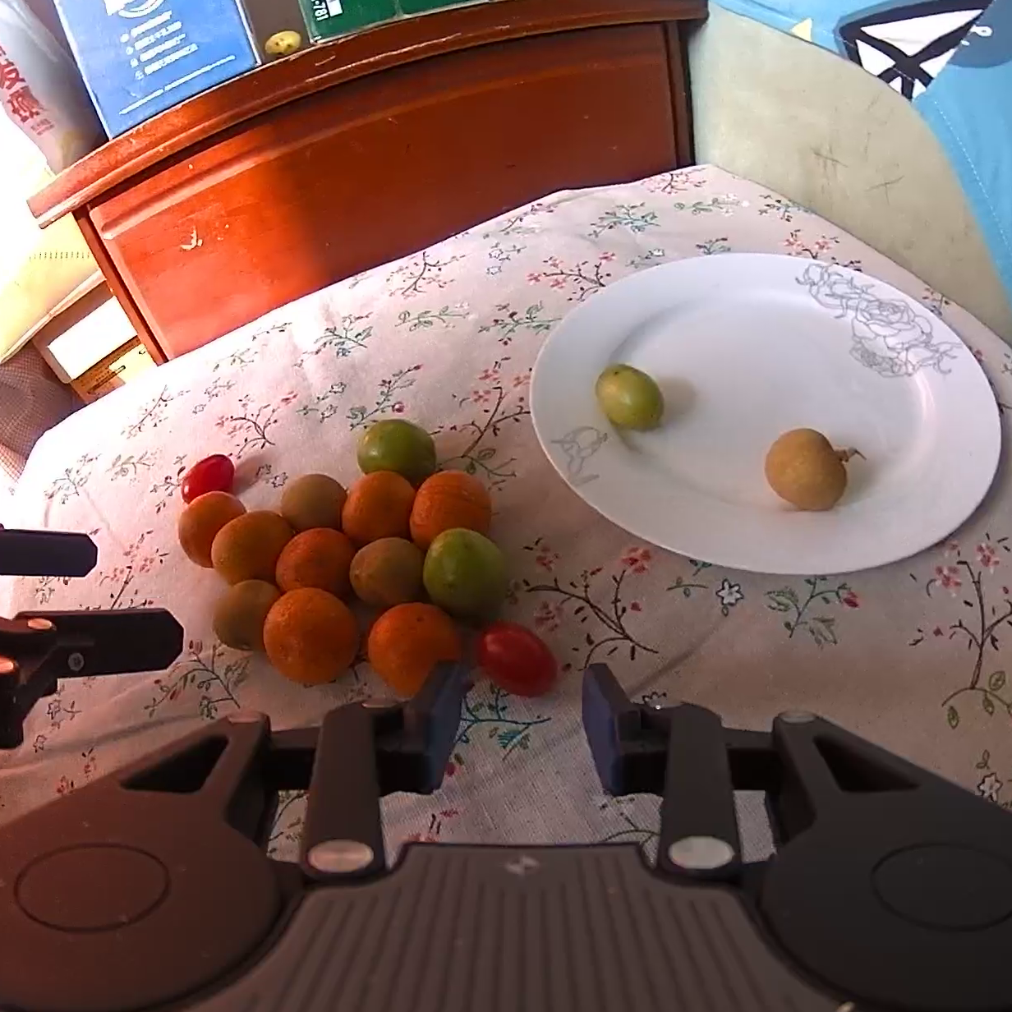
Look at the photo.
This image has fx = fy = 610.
**Which side, left or right, should the arm veer to avoid clipping the white plate seen at x=897, y=489?
A. right
B. left**
B

**Suppose a toy car drives from the white plate seen at x=897, y=489 straight to the photo's right side. Does it have to cross the middle of the photo?
A. yes
B. no**
B

**Scanning the photo from its right edge to its left, does the centre come before or after the brown fruit seen at x=806, y=468?
A. after
B. before**
A

